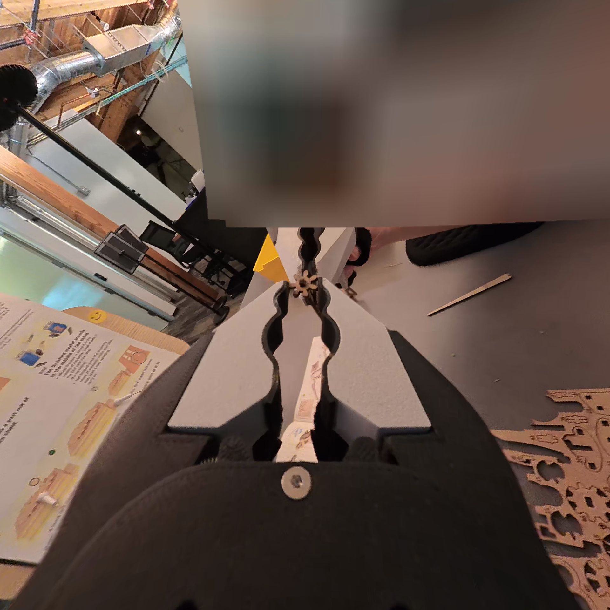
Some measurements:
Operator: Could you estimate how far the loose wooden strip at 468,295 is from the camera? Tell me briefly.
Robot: The depth is 13.1 in.
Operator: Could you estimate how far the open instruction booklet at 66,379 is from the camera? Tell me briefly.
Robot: The depth is 15.0 in.
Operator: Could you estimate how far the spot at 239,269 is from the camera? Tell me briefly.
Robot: The depth is 129.7 in.
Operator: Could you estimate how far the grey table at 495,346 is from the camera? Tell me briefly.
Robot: The depth is 11.2 in.
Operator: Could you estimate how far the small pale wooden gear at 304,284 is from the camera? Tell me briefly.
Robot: The depth is 5.9 in.
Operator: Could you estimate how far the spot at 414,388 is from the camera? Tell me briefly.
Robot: The depth is 2.9 in.
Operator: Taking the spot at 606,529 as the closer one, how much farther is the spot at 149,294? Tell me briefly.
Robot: Roughly 151.3 in farther from the camera.
